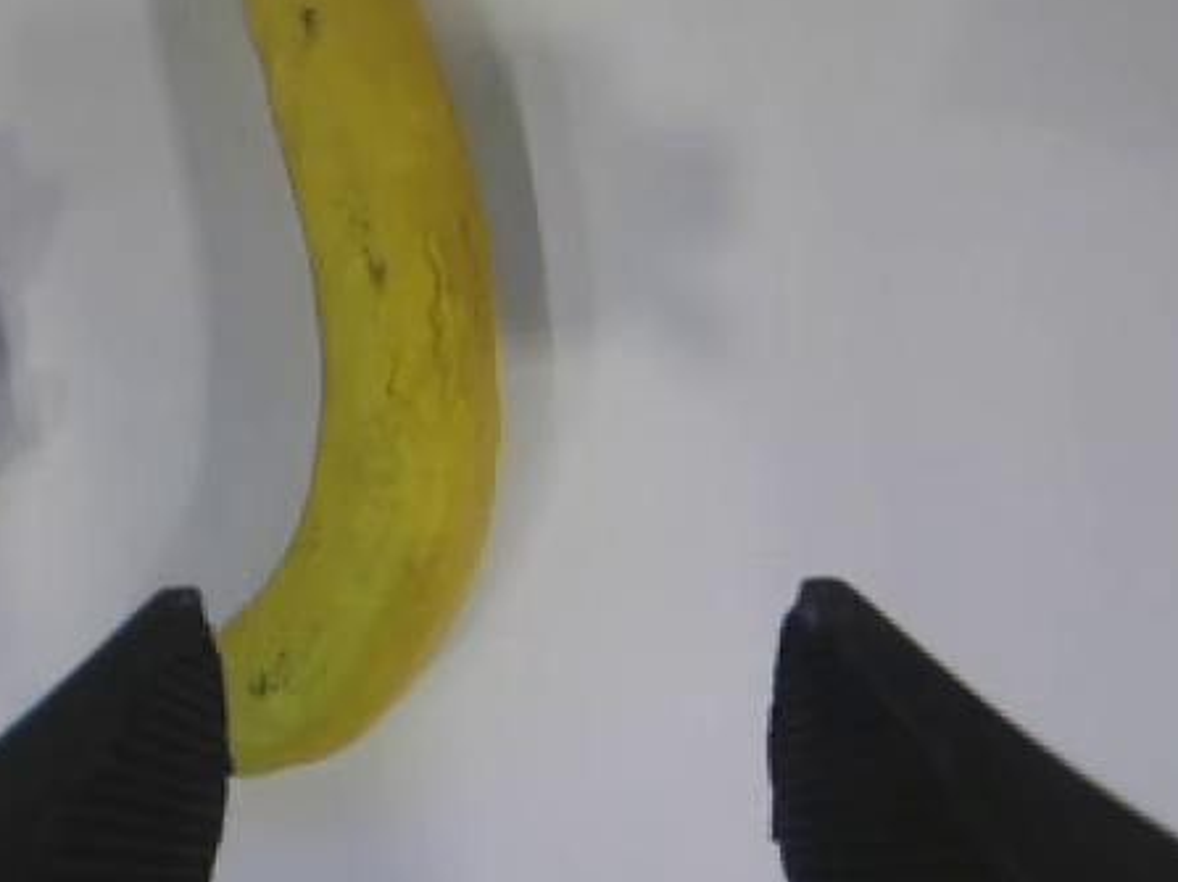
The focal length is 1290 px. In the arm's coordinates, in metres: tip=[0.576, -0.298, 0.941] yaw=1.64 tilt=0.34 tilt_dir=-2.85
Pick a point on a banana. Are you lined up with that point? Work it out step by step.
Banana: pixel (364, 596)
Where the gripper would land: (530, 400)
Offset right in the picture ≈ -0.028 m
Offset up in the picture ≈ -0.031 m
Picture right, in the arm's axes = (cos(yaw), sin(yaw)) = (cos(1.64), sin(1.64)) = (-0.069, 0.998)
Picture up, in the arm's axes = (-sin(yaw), cos(yaw)) = (-0.998, -0.069)
Move = offset right × picture right + offset up × picture up = -0.028 × (-0.069, 0.998) + (-0.031) × (-0.998, -0.069) = (0.033, -0.026) m
Goal = tip + move = (0.576, -0.298) + (0.033, -0.026) = (0.609, -0.324) m
Distance to move = √(0.033² + (-0.026)²) = 0.042 m
Lined up (within 0.02 m)? 0.042 ≥ 0.02, so no
